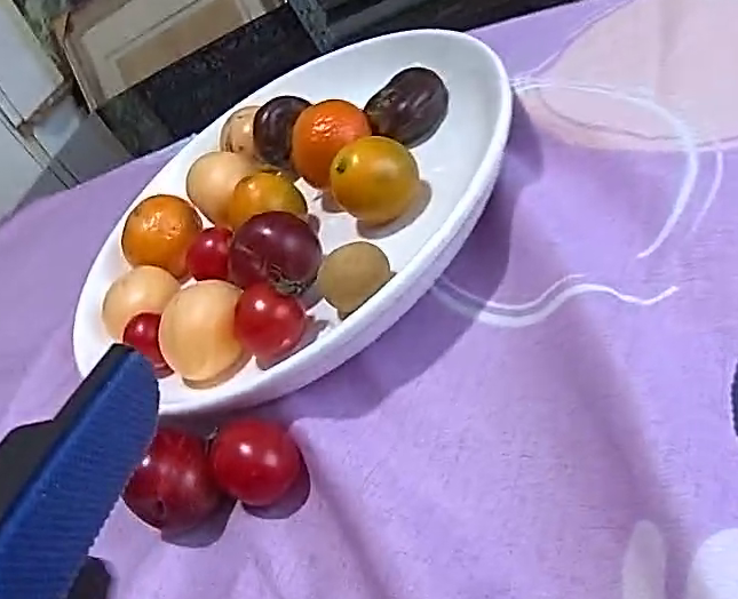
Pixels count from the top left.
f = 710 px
- At what distance from the camera does point (6,285) appear, in cm? Number only.
= 59.3
- Tell me the distance between point (6,285) and point (471,378). (Unit: cm) Number only.
= 50.7
- Can you tell how far point (471,378) is from the camera, in cm? Number only.
= 24.9
- Is point (626,258) more distant from the camera than 40cm? Write 1 for yes and 0 for no.
= 0
